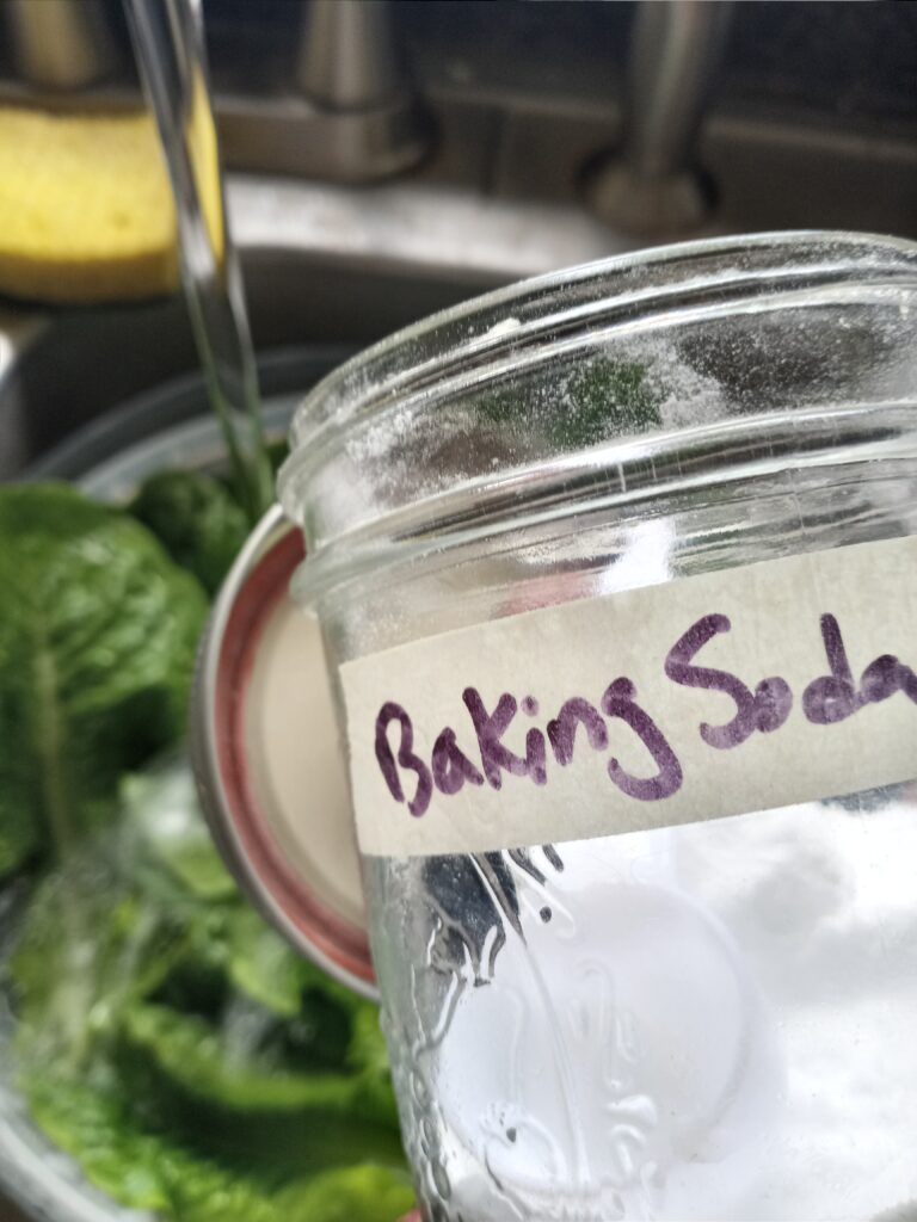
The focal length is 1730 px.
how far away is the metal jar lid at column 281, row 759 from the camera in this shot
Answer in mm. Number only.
240

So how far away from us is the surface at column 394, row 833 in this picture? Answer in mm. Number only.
185

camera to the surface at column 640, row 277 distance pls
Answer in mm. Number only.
178

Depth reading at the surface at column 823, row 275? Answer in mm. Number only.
176

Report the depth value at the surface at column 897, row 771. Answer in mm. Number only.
172

